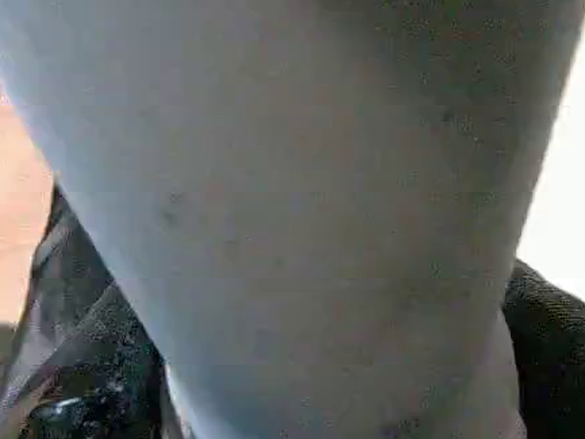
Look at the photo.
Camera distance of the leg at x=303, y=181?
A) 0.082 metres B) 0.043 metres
B)

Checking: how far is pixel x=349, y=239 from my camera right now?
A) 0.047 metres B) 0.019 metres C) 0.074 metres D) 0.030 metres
A)

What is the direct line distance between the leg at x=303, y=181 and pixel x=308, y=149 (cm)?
0.3 centimetres

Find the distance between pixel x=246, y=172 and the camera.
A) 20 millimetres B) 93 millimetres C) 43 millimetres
C)

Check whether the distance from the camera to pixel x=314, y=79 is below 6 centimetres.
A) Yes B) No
A)

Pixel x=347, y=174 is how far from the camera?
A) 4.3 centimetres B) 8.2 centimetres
A)

